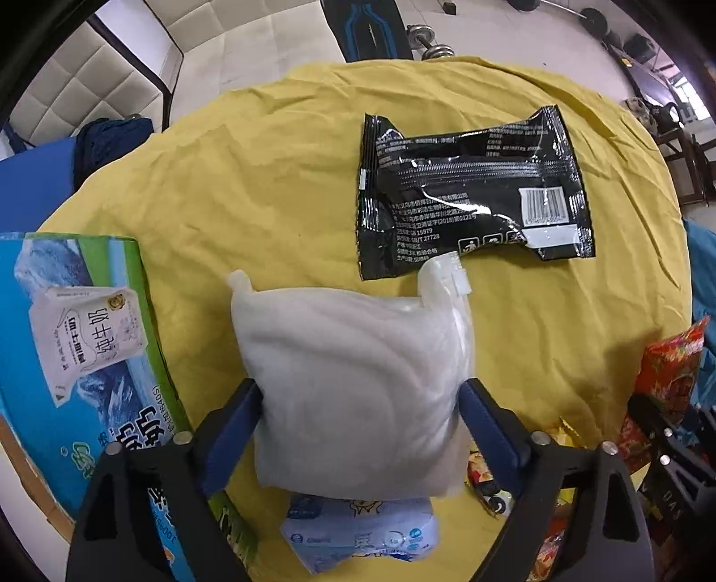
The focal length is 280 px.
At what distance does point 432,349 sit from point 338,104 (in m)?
0.11

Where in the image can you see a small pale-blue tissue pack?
(358, 533)

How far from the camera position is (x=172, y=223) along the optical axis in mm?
101

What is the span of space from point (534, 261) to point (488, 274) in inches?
0.94

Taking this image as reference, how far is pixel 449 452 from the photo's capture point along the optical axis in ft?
0.31

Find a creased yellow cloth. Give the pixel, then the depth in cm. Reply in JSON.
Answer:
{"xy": [269, 188], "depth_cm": 10.1}

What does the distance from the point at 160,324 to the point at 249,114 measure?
4.28 inches

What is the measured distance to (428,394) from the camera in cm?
9.0

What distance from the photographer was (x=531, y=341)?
0.333 ft

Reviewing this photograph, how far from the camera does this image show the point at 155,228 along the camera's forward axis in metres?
0.10

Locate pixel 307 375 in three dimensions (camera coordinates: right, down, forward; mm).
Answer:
(-19, 26, 94)

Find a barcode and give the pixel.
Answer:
(543, 206)

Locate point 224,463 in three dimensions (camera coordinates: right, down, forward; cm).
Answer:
(-4.2, 5.0, 6.7)

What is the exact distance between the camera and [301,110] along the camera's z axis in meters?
0.10

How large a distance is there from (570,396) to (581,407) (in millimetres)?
14

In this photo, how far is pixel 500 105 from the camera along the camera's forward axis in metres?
0.09

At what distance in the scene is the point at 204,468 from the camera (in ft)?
0.18
